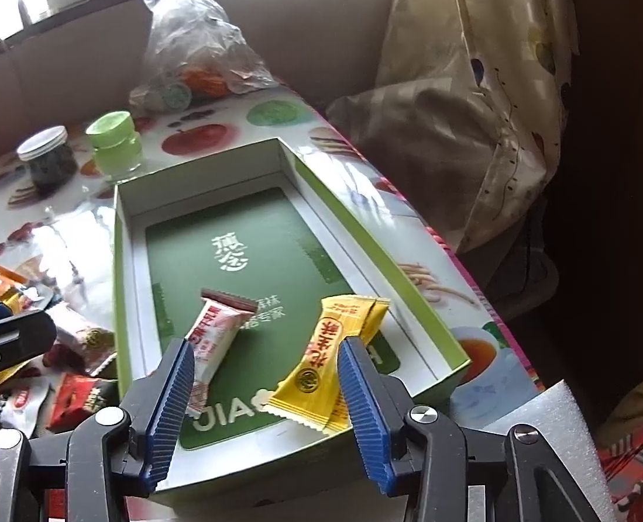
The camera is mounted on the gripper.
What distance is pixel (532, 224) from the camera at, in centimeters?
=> 60.9
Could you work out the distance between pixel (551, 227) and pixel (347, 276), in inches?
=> 25.2
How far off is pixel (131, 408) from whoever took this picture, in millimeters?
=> 75
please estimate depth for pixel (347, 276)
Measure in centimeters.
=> 22.6
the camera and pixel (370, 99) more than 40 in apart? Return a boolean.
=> false
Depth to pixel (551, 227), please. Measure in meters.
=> 0.648
